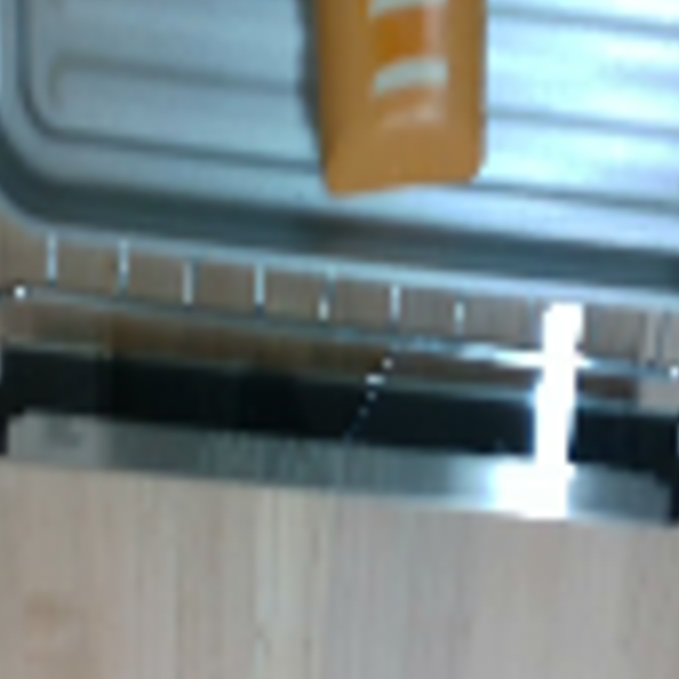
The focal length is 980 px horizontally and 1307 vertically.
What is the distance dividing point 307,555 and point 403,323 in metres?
0.092

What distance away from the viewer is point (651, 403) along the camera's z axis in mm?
395

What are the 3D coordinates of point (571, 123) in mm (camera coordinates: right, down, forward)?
(74, -52, 325)

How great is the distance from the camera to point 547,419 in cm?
39.4

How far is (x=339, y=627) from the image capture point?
430mm

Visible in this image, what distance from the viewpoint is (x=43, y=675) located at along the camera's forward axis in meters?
0.425

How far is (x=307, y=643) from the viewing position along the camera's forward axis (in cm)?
43.0

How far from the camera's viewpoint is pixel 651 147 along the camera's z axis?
328mm

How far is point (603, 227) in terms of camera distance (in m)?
0.334

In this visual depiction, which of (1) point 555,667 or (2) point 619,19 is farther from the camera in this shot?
(1) point 555,667

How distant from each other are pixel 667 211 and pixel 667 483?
102 mm

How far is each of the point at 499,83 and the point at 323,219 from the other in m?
0.066

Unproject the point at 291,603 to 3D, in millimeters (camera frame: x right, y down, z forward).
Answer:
(-21, 86, 425)

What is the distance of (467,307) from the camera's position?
1.262ft

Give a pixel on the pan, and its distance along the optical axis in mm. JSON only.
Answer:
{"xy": [147, 91], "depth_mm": 330}

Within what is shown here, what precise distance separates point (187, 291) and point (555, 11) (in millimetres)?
149

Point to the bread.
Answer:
[395,43]
